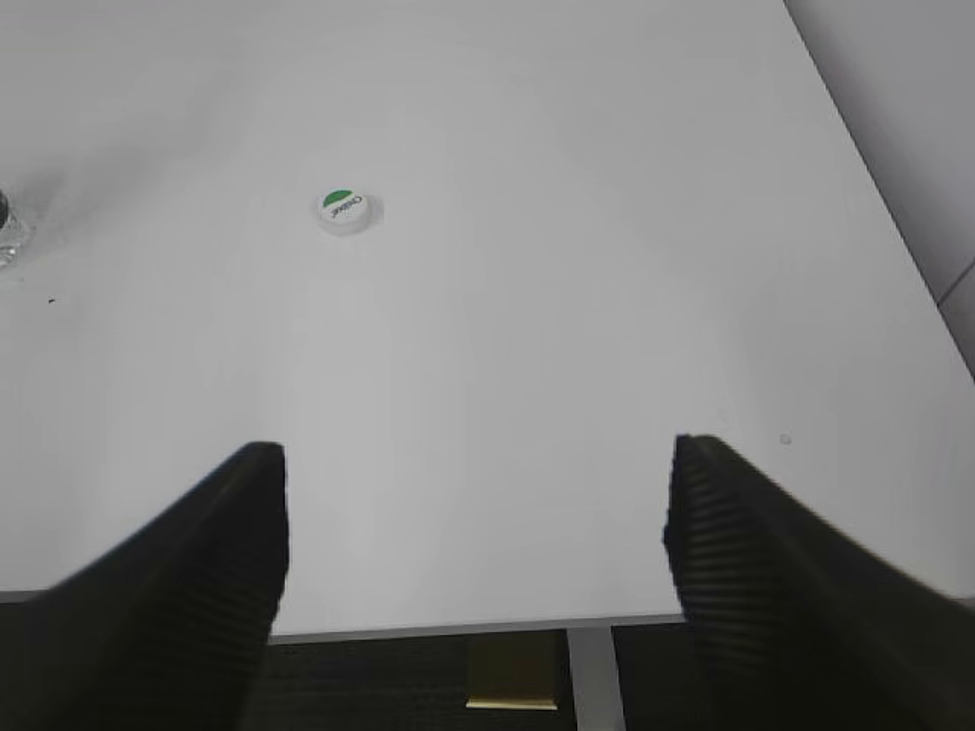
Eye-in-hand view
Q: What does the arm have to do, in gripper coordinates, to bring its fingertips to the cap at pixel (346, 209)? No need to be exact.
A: Shift 8 centimetres left, 4 centimetres down and 35 centimetres forward.
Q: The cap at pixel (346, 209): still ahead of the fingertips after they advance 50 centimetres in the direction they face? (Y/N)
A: N
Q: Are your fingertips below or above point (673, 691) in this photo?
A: In the photo, the fingertips are above point (673, 691).
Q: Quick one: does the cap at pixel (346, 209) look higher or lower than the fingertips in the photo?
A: In the photo, the cap at pixel (346, 209) appears higher than the fingertips.
